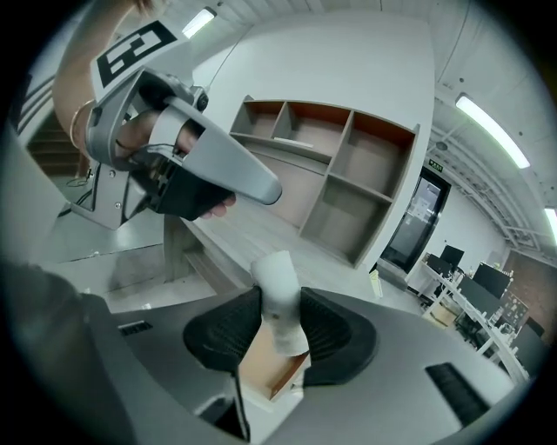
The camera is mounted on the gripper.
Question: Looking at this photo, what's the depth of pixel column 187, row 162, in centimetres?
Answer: 6.4 centimetres

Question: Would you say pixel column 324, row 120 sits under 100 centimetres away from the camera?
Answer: yep

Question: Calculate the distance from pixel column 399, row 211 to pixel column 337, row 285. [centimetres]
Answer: 43.2 centimetres

